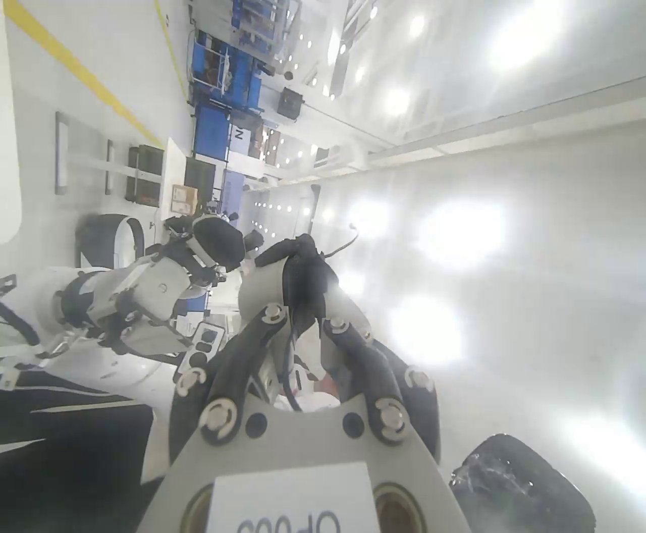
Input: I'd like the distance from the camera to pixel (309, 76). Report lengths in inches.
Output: Its depth is about 215.7in.
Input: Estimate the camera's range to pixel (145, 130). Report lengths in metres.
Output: It's roughly 2.958m from the lens.
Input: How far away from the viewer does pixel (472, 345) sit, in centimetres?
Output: Its depth is about 324.8cm.
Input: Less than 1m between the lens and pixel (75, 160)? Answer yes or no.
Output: No.
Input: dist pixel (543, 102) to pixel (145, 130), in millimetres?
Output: About 4970mm.
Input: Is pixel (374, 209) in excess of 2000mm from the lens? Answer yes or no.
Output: Yes.
